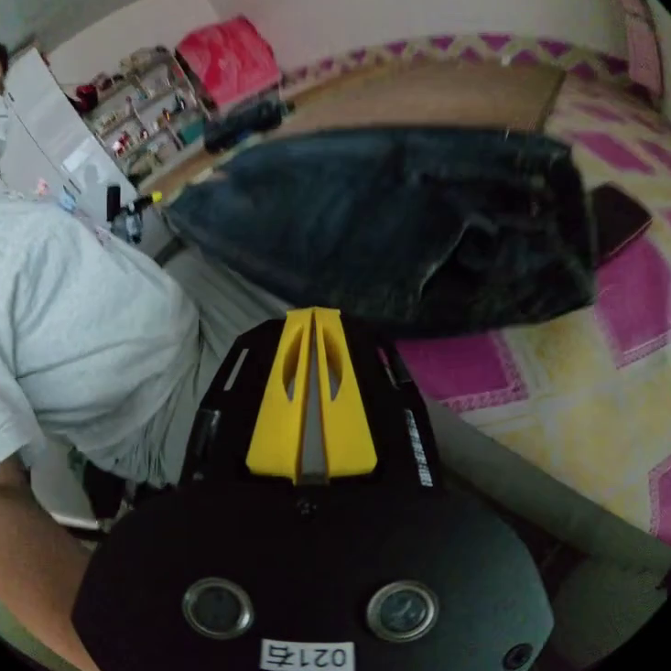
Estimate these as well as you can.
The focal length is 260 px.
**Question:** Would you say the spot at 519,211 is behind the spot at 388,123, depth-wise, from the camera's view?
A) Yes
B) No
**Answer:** B)

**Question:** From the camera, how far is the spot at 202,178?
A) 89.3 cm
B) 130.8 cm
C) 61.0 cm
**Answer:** A)

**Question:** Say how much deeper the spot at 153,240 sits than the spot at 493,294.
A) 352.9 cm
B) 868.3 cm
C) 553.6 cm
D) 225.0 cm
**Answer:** D)

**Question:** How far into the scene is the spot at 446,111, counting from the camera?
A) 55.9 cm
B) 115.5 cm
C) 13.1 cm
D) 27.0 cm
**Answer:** A)

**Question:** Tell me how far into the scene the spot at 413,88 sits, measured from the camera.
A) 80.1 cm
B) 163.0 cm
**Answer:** A)

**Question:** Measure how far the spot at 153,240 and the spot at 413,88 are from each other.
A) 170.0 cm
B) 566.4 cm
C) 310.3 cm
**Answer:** C)

